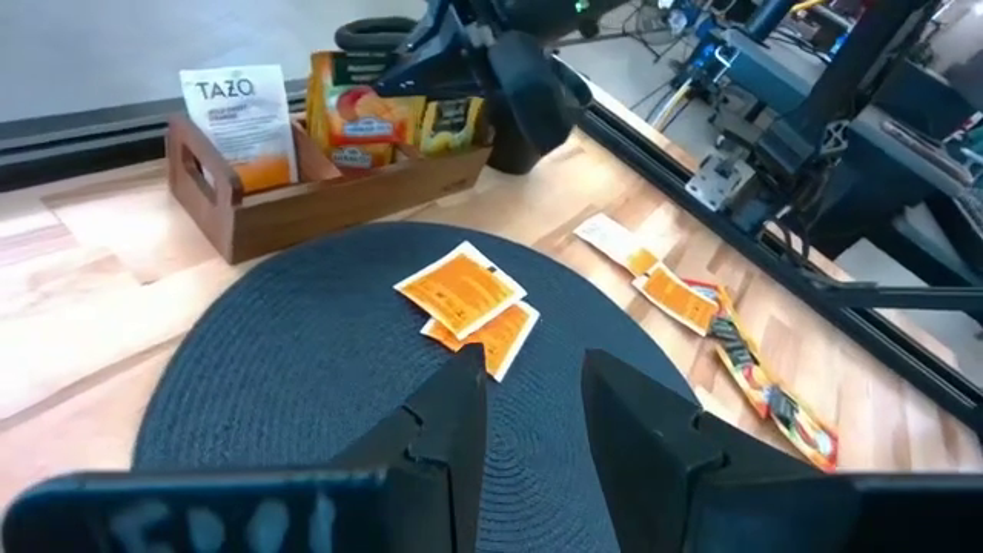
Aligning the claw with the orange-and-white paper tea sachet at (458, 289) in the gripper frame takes 0.04m left and 0.08m down.
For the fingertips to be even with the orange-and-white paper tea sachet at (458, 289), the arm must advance 0.25m.
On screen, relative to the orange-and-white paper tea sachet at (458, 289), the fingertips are lower.
